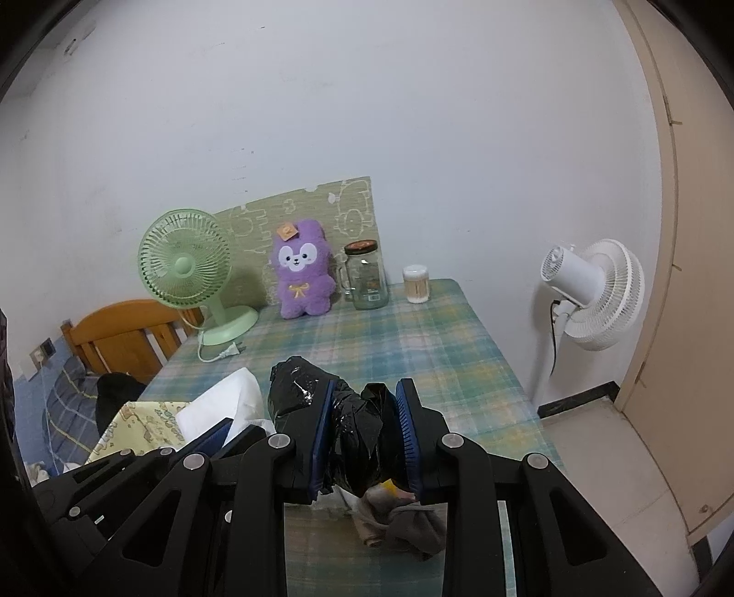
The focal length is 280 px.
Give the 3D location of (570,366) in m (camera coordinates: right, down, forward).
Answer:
(0.795, 0.195, 0.867)

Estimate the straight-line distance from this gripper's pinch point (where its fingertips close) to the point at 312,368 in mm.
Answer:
31

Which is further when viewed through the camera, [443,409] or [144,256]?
[144,256]

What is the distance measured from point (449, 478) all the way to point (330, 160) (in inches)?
25.76

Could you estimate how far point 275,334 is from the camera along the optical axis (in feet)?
1.94

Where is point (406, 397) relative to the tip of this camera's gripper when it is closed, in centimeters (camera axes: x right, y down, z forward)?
(1.4, -0.7, -2.9)

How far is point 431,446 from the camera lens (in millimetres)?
76

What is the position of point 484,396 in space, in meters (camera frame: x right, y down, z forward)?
(0.158, 0.105, 0.338)

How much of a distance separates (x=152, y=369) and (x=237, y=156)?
82.5 cm

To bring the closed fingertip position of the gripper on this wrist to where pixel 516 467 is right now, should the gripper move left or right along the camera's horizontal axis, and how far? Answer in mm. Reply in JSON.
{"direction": "right", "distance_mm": 44}

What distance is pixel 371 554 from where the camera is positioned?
189 millimetres

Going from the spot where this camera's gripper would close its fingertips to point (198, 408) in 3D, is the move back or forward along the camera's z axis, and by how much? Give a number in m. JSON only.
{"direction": "forward", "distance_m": 0.031}

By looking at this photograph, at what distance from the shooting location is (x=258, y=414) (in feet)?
0.50

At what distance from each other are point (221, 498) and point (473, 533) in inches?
2.66

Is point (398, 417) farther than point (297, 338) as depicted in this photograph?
No

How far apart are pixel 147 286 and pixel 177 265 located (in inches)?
3.88

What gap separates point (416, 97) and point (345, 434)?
27.08 inches

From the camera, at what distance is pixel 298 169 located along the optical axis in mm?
583

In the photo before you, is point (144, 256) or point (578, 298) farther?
point (578, 298)

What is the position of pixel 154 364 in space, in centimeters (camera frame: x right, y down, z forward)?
(-78.0, 18.1, 83.1)

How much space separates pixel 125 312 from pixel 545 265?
4.169 ft

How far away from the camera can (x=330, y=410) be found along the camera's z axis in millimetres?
99

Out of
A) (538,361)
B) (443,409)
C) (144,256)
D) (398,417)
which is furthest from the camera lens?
(538,361)

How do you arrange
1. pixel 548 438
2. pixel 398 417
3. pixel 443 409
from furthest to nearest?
1. pixel 443 409
2. pixel 548 438
3. pixel 398 417

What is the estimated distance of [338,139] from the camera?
55.0 centimetres

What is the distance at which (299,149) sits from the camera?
0.56m

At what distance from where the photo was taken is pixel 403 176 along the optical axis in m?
0.59
